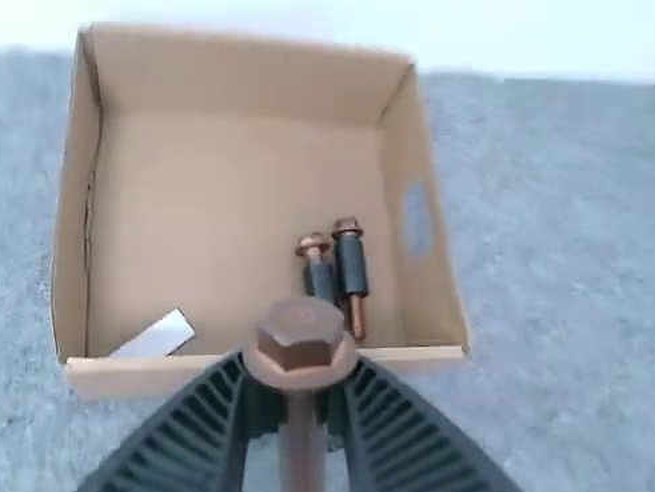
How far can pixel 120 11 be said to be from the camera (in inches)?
14.99

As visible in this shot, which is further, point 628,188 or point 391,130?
point 628,188

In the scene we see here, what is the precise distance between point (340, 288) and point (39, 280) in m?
0.17

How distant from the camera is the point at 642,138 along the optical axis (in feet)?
1.66

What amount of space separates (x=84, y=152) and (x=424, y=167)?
0.631ft

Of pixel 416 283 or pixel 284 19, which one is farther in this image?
pixel 284 19

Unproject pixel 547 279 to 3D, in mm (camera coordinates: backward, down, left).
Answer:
(-417, 23, -153)

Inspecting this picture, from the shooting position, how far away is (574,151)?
1.569ft

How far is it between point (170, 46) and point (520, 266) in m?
0.27

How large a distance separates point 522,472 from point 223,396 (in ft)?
0.98

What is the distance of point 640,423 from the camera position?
15.26 inches

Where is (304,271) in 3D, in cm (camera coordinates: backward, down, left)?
(-36.1, 1.5, 1.4)

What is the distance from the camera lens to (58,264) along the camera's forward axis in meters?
0.27

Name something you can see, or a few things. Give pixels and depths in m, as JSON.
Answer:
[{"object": "copper bolt", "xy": [302, 340], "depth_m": 0.103}, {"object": "white label strip", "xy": [159, 334], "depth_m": 0.330}, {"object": "cardboard box", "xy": [242, 83], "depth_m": 0.377}]

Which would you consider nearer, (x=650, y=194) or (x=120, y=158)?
(x=120, y=158)

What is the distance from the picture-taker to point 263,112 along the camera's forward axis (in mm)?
404

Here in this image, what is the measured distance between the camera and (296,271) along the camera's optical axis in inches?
14.52

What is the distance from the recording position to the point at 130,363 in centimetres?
25.7
